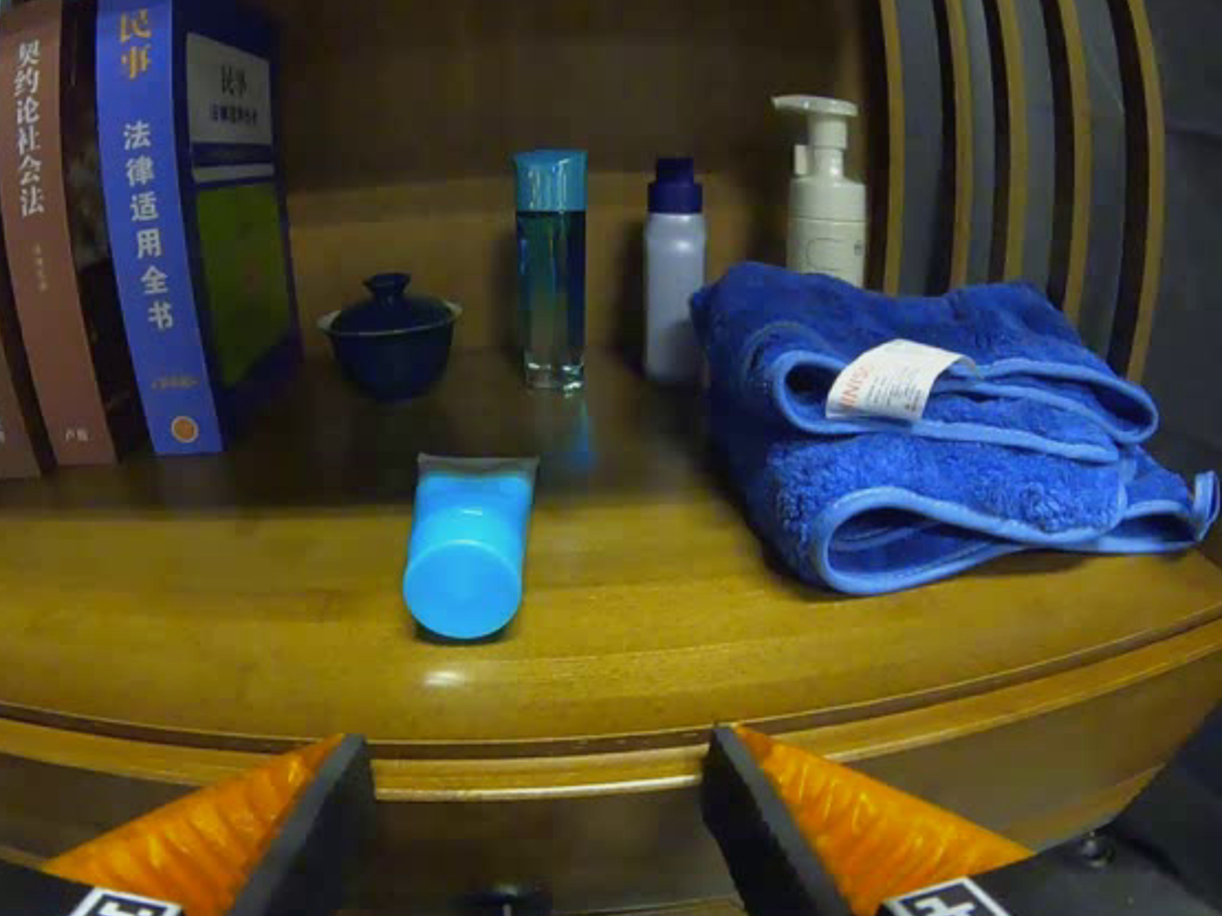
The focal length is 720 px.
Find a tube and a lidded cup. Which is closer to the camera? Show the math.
Tube: at (470, 544), depth ~ 16.4 cm
Lidded cup: at (393, 335), depth ~ 33.7 cm
Comparison: 16.4 < 33.7
Answer: tube
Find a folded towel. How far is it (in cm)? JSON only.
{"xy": [936, 461], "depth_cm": 17.8}
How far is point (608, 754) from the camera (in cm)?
14.1
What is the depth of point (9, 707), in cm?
14.3
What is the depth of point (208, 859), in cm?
8.6
